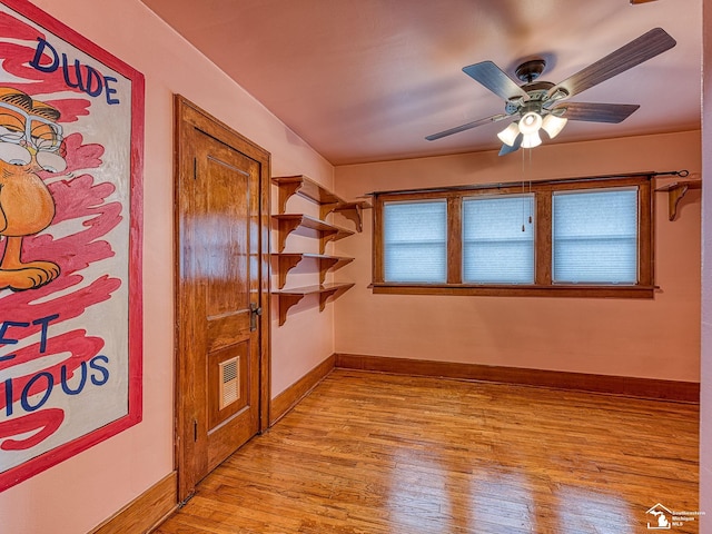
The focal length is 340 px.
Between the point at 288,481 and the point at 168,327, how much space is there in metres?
1.20

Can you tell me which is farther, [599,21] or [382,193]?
[382,193]

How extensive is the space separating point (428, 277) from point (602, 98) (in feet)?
7.47

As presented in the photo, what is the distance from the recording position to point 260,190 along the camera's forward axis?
2.70 meters

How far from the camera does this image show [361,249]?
4.29 m

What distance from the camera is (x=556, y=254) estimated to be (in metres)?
3.66

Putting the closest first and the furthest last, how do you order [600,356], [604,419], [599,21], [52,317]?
[52,317] < [599,21] < [604,419] < [600,356]

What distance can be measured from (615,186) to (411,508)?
11.7ft

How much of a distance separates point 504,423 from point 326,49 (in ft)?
10.2

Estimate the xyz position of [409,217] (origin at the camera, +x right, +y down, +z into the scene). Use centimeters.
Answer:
(66, -60, 415)

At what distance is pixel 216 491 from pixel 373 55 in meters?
2.79

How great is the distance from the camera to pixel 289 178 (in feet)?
9.38

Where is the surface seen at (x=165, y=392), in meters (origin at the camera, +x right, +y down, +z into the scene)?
(-1.04, 0.68, 1.85)

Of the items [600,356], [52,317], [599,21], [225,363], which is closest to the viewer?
[52,317]

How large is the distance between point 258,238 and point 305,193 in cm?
99

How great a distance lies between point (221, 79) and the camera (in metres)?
2.25

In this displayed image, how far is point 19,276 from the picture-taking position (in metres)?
1.22

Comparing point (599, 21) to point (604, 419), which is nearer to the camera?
point (599, 21)

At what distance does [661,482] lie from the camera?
210cm

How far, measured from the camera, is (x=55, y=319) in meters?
1.32

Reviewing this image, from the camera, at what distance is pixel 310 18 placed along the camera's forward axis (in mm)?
1774

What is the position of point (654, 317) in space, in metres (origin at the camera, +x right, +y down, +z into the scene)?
(2.99, 0.51, 3.41)
